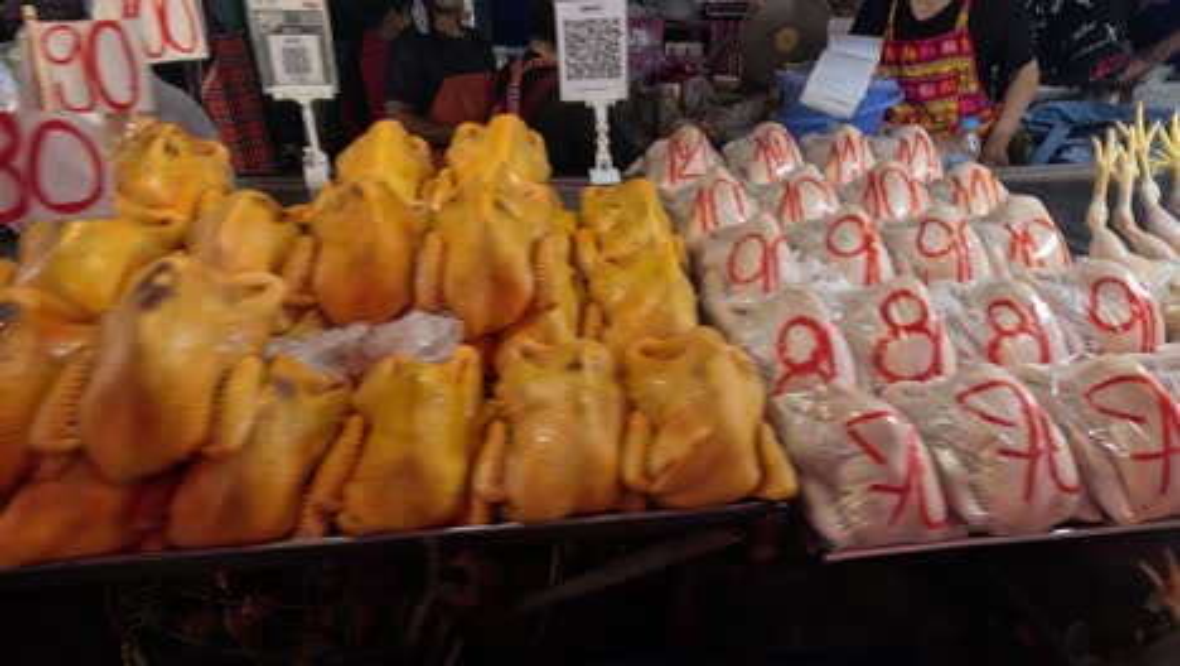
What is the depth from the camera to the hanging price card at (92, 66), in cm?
149.4
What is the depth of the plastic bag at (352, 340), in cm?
132.8
